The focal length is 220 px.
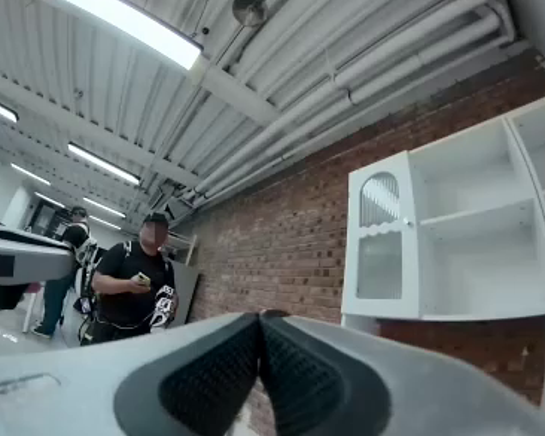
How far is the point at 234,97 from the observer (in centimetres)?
171.3

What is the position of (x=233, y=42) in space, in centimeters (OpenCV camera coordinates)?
(-29.0, -133.2, 139.3)

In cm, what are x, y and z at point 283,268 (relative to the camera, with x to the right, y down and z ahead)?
(8.5, 38.1, 168.0)

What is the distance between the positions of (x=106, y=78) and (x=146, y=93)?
20.47 inches

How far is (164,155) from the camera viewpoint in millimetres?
3014

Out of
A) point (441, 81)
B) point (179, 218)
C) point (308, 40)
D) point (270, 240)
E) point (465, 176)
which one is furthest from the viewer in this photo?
point (179, 218)

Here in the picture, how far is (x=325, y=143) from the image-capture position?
1814 millimetres

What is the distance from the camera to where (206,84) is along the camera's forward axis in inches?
62.65

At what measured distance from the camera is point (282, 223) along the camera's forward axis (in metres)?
1.90

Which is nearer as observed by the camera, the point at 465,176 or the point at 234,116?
the point at 465,176

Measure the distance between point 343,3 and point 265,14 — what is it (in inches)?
23.26

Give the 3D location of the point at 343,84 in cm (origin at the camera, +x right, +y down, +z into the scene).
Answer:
(44.5, -81.3, 120.9)

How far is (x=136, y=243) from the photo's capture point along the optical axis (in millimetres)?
1393

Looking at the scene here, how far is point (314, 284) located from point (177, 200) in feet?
9.71

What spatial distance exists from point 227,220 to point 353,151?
1.80 m

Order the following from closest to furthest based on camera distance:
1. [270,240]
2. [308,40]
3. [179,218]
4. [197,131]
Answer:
[308,40] < [270,240] < [197,131] < [179,218]

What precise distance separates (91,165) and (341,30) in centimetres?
471.7

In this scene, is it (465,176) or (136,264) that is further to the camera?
(136,264)

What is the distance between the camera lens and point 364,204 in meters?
0.95

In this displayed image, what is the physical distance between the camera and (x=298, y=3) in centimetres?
108.6

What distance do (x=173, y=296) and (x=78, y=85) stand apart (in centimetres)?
274.6

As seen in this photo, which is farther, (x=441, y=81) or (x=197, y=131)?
(x=197, y=131)

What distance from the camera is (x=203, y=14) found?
1.18 metres
